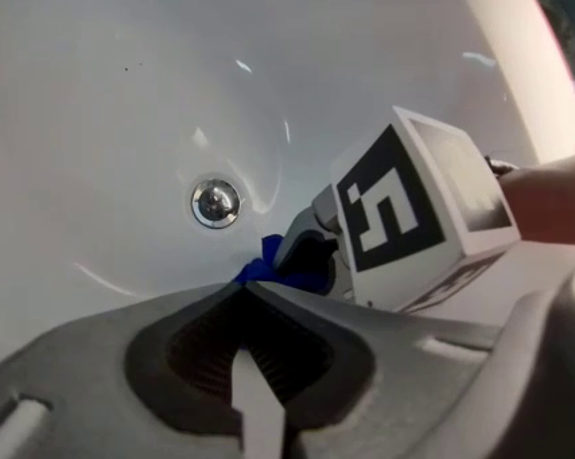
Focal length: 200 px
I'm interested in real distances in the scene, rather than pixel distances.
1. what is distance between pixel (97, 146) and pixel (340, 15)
36.0cm or so.
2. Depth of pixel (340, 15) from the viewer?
I'd say 17.4cm.
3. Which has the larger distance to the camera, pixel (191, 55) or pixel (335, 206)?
Pixel (191, 55) is the farther one.
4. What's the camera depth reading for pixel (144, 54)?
Pixel (144, 54) sits about 16.2cm away.
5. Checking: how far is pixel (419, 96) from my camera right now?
It's roughly 21.6cm from the lens.
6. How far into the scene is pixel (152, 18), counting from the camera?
14.4cm, roughly.
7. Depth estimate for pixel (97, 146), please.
The depth is 17.0cm.
